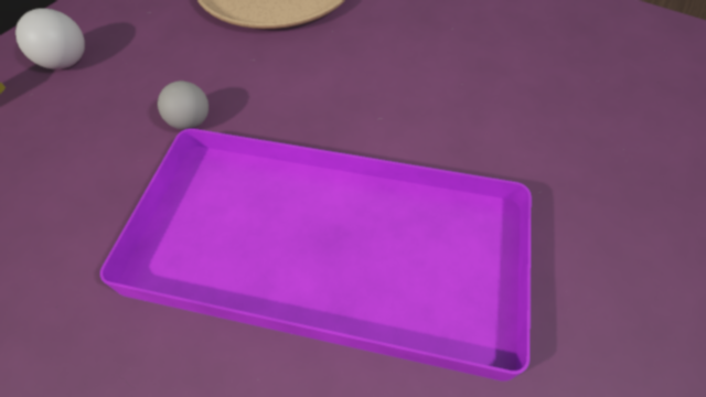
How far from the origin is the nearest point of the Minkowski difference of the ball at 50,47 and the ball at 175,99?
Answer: 12.3 cm.
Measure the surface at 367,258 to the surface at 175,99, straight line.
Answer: 21.3 cm.
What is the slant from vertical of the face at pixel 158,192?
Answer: 1°.
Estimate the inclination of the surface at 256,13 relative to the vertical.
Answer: 90°.
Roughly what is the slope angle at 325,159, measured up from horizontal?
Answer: 90°.
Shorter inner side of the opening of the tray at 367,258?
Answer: 14.1 cm.
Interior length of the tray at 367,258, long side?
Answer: 29.1 cm.
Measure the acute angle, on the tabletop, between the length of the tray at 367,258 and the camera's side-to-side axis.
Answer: 13°.
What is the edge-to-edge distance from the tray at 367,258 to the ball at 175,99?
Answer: 1.1 cm.
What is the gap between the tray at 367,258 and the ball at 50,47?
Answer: 16.8 cm.
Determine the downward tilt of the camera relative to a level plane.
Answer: 57°.
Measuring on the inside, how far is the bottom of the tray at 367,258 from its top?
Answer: 2.2 cm.
